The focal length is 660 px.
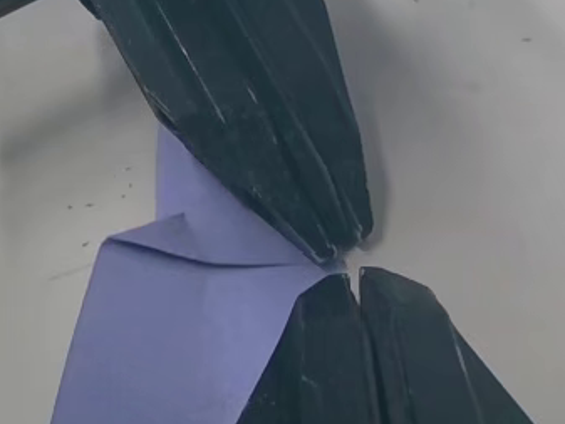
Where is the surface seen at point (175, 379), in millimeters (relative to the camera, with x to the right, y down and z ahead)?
(-16, 25, 100)

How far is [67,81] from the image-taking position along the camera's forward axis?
15.7 cm

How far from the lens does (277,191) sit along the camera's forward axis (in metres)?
0.106

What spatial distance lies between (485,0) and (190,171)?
75mm

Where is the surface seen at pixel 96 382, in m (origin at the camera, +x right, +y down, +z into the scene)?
(-0.029, 0.027, 0.103)

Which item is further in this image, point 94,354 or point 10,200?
point 10,200

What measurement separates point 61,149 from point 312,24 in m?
0.066

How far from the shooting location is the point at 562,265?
100mm

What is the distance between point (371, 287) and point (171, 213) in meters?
0.050

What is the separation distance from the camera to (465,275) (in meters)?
0.103

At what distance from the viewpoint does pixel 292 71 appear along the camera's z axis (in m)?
0.106

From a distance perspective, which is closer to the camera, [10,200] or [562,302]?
[562,302]

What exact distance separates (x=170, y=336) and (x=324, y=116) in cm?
4.3

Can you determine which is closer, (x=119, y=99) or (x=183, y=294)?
(x=183, y=294)

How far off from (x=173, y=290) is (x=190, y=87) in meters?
0.034

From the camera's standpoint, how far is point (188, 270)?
0.377 feet

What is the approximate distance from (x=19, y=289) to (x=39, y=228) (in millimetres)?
14

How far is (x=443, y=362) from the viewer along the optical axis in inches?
2.77

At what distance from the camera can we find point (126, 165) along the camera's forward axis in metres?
0.135

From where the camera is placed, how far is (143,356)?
0.104 metres

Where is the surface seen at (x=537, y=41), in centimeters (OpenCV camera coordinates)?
(5.2, -3.5, 13.3)
